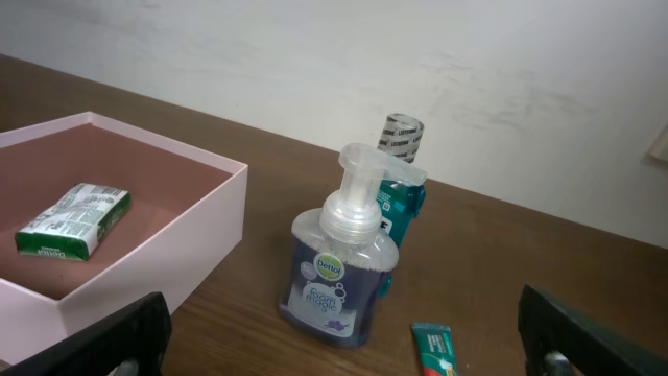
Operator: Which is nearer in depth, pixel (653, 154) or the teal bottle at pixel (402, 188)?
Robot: The teal bottle at pixel (402, 188)
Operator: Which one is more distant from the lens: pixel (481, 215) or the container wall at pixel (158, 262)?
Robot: Pixel (481, 215)
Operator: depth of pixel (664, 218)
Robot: 22 inches
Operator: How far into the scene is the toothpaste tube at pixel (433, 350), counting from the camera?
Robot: 11 inches
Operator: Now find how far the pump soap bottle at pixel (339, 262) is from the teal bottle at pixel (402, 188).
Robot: 3 inches
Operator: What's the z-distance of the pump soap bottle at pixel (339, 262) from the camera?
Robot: 9 inches
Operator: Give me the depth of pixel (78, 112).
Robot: 22 inches
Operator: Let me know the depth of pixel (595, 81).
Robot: 20 inches
